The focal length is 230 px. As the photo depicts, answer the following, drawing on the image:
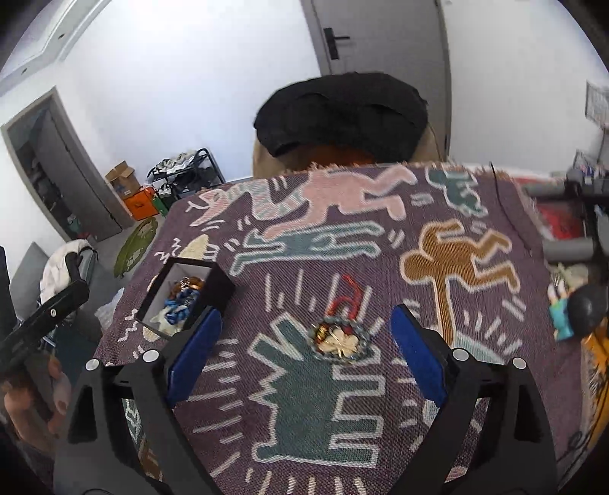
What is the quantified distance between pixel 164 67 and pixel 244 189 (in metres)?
1.697

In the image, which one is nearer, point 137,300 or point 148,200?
point 137,300

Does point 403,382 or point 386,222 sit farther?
point 386,222

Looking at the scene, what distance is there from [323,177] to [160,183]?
1.998 metres

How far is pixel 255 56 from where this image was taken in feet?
3.811

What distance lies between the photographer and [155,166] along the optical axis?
66.68 inches

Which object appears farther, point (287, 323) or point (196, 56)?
point (196, 56)

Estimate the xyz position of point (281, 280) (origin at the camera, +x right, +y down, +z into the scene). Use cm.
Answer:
(-3.3, 5.0, 31.7)

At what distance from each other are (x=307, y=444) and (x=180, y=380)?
18.7cm

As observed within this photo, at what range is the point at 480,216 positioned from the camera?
11.73 inches

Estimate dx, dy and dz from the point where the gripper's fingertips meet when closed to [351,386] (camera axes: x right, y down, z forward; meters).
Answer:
(0.047, 0.108, 0.074)

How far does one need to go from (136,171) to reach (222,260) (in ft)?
7.807

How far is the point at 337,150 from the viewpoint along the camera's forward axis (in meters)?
0.578

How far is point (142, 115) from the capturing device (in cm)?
145.7

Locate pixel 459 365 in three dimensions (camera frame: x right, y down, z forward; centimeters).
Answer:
(5.4, 4.2, 6.0)

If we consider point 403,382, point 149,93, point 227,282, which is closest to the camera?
point 403,382

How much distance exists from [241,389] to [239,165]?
189.9 centimetres

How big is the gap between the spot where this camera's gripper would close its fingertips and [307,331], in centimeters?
14.5

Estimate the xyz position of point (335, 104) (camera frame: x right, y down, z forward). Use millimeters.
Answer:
(80, -363, 531)

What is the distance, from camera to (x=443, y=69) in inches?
40.22

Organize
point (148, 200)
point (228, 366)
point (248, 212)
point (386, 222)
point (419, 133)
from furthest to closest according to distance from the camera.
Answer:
1. point (148, 200)
2. point (419, 133)
3. point (248, 212)
4. point (386, 222)
5. point (228, 366)

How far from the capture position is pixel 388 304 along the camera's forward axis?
0.256 meters

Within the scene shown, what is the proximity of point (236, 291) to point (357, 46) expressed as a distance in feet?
5.068

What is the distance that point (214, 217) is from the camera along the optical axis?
1.533 ft

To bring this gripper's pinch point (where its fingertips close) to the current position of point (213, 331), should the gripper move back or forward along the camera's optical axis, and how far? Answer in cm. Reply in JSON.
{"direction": "back", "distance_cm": 2.8}

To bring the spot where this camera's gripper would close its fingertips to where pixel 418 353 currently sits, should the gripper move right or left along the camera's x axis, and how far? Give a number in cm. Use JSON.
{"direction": "right", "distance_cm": 4.5}

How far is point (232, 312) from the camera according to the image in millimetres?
300
